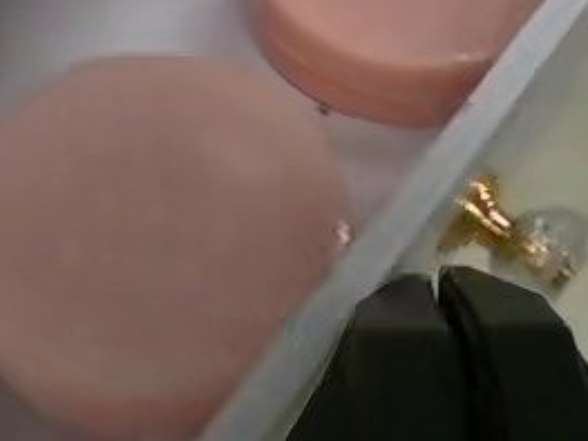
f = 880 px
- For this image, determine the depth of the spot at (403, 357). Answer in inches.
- roughly 2.8 inches
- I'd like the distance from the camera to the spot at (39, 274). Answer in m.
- roughly 0.111 meters
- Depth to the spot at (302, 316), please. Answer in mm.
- roughly 93 millimeters
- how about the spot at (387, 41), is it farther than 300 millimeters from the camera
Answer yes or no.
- no
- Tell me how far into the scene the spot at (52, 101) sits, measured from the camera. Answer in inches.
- roughly 4.9 inches
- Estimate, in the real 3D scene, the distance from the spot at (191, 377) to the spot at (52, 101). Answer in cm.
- roughly 4.5 centimeters
